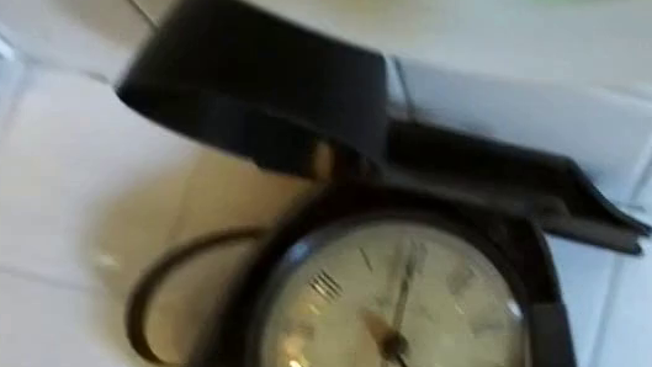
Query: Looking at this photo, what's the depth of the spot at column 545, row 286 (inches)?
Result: 15.3
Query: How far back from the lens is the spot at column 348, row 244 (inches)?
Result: 16.0
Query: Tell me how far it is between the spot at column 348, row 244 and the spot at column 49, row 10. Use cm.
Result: 17.6
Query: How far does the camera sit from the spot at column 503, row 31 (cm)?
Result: 25.2
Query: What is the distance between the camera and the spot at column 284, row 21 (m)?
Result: 0.325
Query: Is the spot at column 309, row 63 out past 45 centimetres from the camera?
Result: No.
